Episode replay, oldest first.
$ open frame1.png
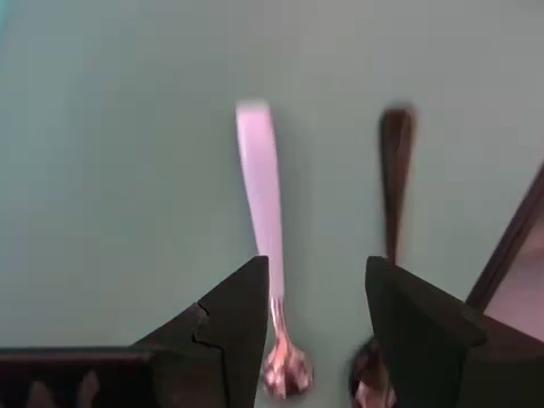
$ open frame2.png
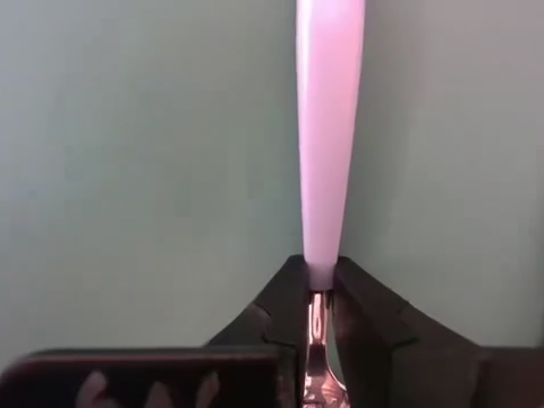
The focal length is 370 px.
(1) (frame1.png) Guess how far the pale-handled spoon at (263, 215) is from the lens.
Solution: 0.164 m
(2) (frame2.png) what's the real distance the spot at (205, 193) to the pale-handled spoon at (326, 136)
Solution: 0.042 m
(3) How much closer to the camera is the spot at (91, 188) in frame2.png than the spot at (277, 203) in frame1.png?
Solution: 0.055 m
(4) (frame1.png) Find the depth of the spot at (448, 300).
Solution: 0.073 m
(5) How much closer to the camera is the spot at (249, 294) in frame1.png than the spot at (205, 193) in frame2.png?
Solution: 0.027 m
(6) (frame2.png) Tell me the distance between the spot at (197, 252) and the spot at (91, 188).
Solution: 0.036 m
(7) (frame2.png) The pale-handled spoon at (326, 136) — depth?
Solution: 0.080 m
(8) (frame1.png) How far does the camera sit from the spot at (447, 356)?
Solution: 0.062 m
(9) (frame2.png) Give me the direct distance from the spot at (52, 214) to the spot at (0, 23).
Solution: 0.052 m
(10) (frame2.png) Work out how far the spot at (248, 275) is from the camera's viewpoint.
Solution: 0.113 m
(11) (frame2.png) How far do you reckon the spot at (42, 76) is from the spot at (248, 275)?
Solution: 0.079 m
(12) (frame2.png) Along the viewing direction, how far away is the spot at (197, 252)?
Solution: 0.112 m
